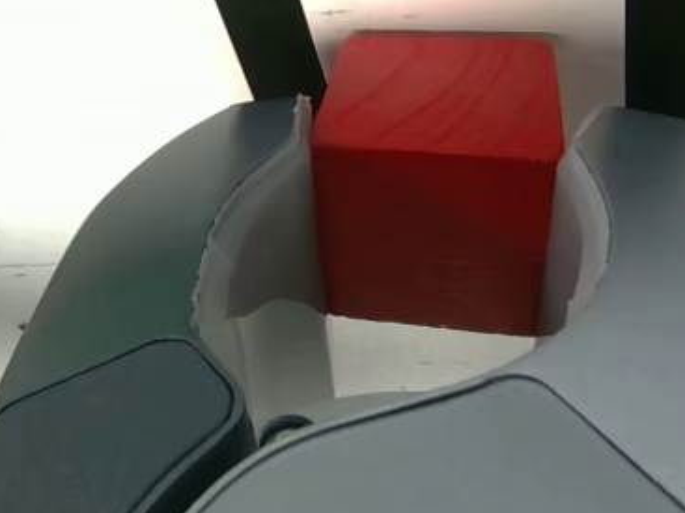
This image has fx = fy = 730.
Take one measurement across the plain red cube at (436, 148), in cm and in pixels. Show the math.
Physical size ~ 5.4 cm
Opposite edges: (423, 323), (446, 36)
Apparent size = sqrt((446 - 423)**2 + (323 - 36)**2) = 288 px
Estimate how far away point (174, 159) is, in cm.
10.4
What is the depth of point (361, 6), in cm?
14.7
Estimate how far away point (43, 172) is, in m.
0.201
